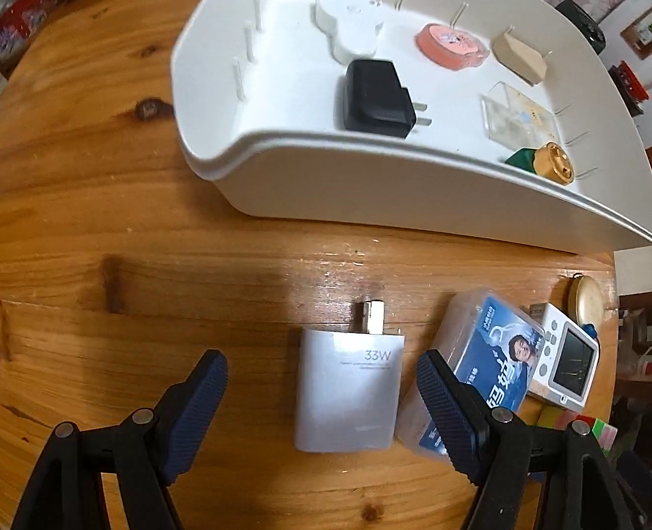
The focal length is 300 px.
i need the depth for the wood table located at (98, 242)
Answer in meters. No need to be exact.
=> Approx. 0.13m
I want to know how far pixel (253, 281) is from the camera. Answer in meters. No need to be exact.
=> Approx. 0.14m
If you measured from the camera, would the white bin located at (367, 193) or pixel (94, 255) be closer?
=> The white bin located at (367, 193)
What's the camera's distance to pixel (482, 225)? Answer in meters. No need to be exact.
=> Approx. 0.14m
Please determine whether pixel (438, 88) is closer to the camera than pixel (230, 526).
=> No
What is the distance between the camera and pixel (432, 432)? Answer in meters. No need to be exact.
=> Approx. 0.11m
